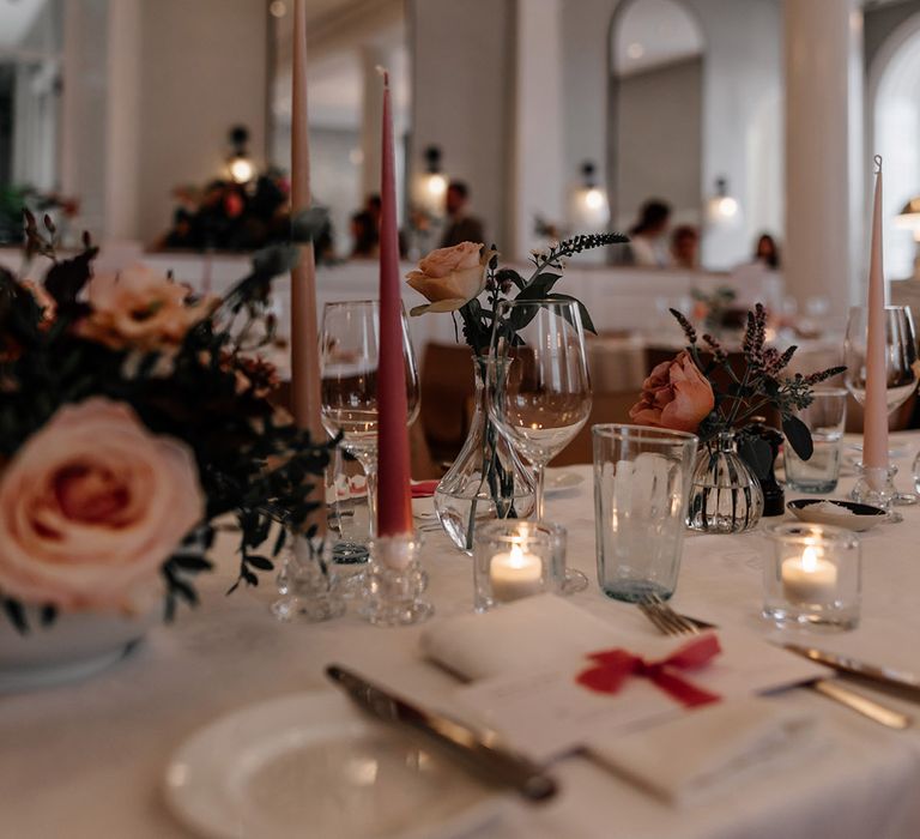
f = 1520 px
Of the tall cream taper candle at [877, 350] and the dusty pink candle at [392, 354], the one sitting further away is the tall cream taper candle.
From the image, the width of the flower arrangement at [479, 317] is estimated at 14.3 centimeters.
Measured along its longest side, the larger of the dusty pink candle at [392, 354] and the flower arrangement at [479, 317] is the dusty pink candle.
From one end to the other, the wine glass at [540, 385] is roughly 21.1 centimeters.
Measured across, the wine glass at [540, 385] comes to 7.4 centimeters.
The distance of the flower arrangement at [479, 317] from the wine glass at [540, 385] is about 10.7 centimeters.
The longest measurement of the tall cream taper candle at [877, 350] is around 27.3 centimeters.
